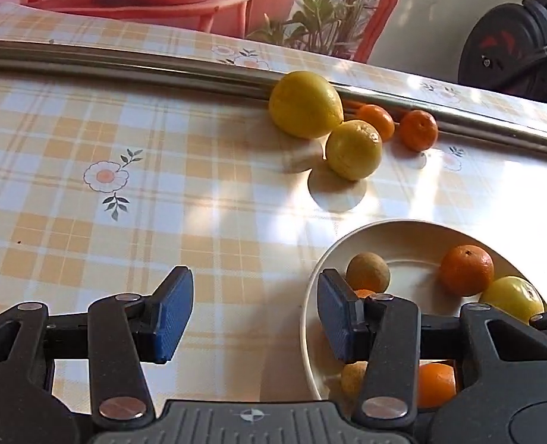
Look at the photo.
The real-world distance between the spot at (101, 316) and the spot at (110, 213) is approximately 0.191m.
The spot at (343, 223) lies at roughly 0.321m from the camera.
Looking through the camera, the spot at (333, 69) is about 0.504m away.
Looking at the spot at (458, 213) and the spot at (101, 316), the one further back is the spot at (458, 213).
The spot at (458, 213) lies at a distance from the spot at (333, 69) of about 0.238m.
